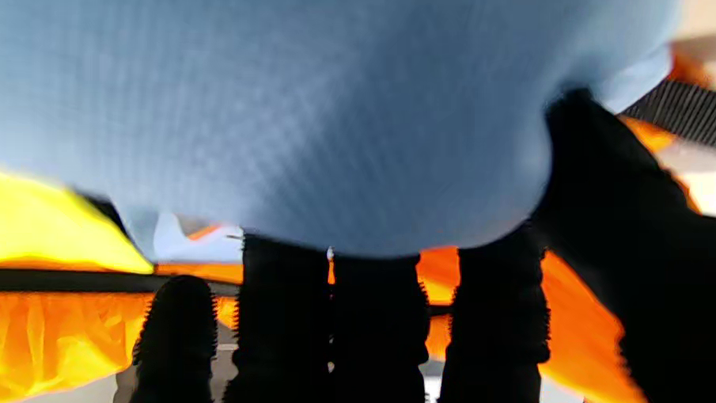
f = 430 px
<question>Between the spot at pixel (517, 370) and the spot at pixel (158, 361), how far is it?
a. 8.7 centimetres
b. 14.3 centimetres</question>
<answer>a. 8.7 centimetres</answer>
<question>Is the distance from the camera to the spot at pixel (158, 361) greater than the distance to the spot at pixel (517, 370)?
a. No
b. Yes</question>
<answer>b. Yes</answer>
<question>ok so the spot at pixel (248, 26) and the spot at pixel (74, 398), which one is further away from the camera in this shot
a. the spot at pixel (248, 26)
b. the spot at pixel (74, 398)</question>
<answer>b. the spot at pixel (74, 398)</answer>
